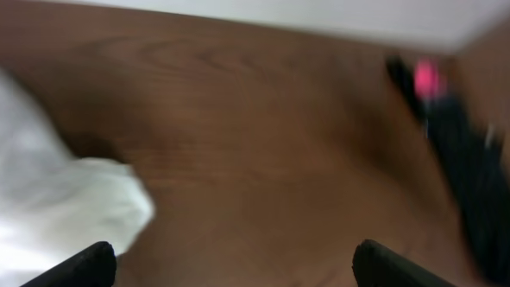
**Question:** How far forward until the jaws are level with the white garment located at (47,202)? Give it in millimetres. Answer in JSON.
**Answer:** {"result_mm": 145}

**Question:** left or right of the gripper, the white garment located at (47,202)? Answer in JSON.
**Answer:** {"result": "left"}

